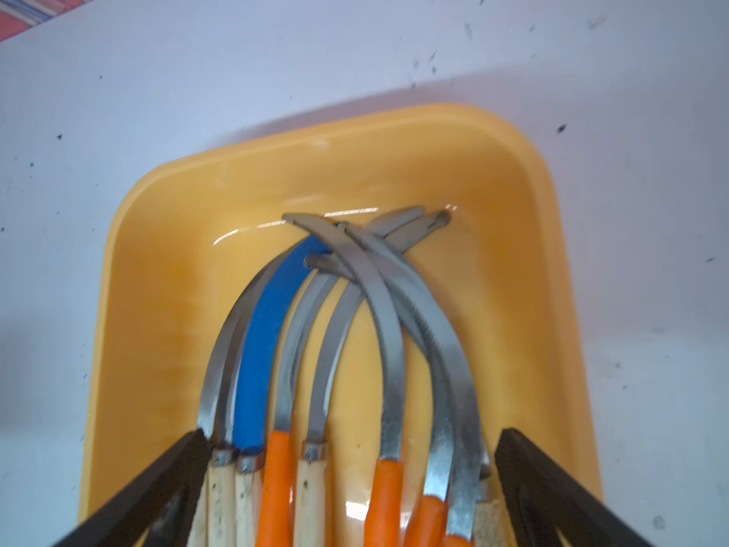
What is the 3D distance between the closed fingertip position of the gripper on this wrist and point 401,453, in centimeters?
11.4

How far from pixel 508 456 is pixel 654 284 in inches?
5.91

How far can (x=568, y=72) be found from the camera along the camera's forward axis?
200 millimetres

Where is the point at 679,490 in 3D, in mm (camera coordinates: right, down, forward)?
(159, 102, 158)

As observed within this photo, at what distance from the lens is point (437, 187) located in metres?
0.196

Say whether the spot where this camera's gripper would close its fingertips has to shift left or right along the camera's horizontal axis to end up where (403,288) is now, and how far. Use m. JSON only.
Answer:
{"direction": "right", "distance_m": 0.026}

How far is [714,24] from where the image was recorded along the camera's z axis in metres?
0.184

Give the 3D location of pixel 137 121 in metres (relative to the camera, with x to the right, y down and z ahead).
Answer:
(-0.227, -0.142, 0.299)

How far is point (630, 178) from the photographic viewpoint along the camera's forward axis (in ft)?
0.601

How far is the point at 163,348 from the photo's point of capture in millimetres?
213

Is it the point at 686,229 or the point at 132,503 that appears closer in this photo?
the point at 132,503

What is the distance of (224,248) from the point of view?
24.3 centimetres

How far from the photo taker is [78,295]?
0.945 ft

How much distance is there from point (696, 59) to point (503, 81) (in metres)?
0.103

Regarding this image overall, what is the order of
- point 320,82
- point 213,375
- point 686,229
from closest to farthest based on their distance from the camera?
point 686,229
point 213,375
point 320,82

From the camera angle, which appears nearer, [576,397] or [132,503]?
[132,503]

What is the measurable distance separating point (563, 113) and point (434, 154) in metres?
0.101

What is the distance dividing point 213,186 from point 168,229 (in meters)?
0.047

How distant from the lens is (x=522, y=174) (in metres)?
0.134

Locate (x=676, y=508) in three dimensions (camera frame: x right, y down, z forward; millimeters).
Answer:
(157, 110, 158)

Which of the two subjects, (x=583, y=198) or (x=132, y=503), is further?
(x=583, y=198)

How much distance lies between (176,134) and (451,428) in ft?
1.062

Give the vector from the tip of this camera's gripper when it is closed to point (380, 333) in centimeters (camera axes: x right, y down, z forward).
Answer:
(1.2, -1.6, 9.5)

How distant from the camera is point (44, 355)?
11.38 inches

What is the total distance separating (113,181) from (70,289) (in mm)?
108

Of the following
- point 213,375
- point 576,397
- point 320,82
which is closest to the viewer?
point 576,397

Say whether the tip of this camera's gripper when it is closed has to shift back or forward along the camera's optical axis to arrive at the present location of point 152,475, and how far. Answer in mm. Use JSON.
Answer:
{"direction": "back", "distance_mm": 23}
